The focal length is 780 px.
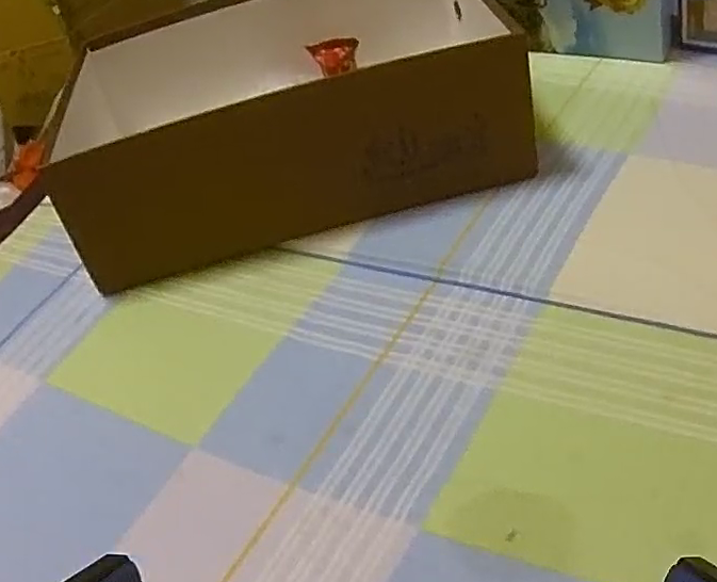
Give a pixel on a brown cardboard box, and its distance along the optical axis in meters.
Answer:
[297, 166], 0.540 meters

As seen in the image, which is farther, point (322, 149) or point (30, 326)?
point (30, 326)

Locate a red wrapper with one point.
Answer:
[332, 57]

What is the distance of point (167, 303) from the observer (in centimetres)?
55.8

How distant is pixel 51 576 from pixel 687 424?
352 millimetres

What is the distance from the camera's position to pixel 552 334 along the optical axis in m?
0.46

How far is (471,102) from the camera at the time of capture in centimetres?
53.0

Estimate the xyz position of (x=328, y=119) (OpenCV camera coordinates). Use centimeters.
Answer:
(-2.0, -11.3, 52.0)

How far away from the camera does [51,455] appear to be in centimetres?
46.6

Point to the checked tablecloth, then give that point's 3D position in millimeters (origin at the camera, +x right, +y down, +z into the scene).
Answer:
(511, 381), at (85, 50, 437)

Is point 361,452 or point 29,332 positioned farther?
point 29,332

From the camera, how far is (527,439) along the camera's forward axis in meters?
0.40

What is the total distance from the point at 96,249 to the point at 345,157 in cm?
18.9

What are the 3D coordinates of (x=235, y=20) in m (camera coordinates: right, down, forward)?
(-0.115, -0.252, 0.706)

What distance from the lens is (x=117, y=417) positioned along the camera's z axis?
481 millimetres

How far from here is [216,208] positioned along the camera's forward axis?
1.809 feet

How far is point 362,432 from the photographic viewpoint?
1.414 feet

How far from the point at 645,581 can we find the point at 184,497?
0.24 meters

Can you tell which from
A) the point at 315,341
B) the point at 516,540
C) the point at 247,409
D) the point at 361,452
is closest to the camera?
the point at 516,540

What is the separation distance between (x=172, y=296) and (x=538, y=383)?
0.894 feet
